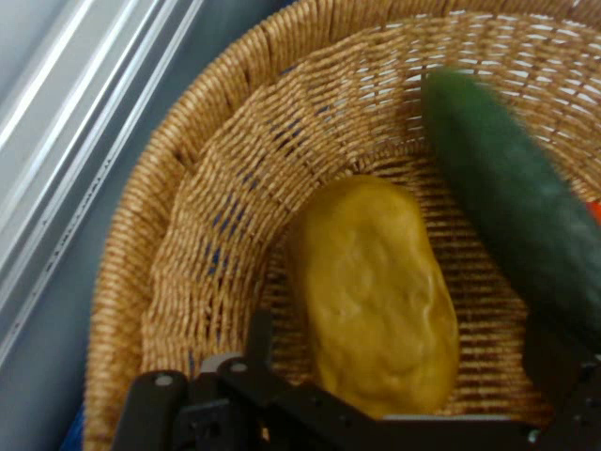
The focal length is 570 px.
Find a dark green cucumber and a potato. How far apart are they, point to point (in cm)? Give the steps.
Dark green cucumber: at (541, 234), depth ≈ 19.6 cm
Potato: at (372, 300), depth ≈ 19.5 cm
Gap in the image plane ≈ 6.2 cm
Depth gap = 19.6 - 19.5 = 0.1 cm
Distance = sqrt(gap in the image plane^2 + depth gap^2) = sqrt(6.2^2 + 0.1^2) = 6.2 cm
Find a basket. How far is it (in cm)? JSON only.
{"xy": [307, 103], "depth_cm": 24.0}
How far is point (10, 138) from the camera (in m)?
0.340
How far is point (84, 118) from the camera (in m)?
0.360
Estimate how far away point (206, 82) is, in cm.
19.9
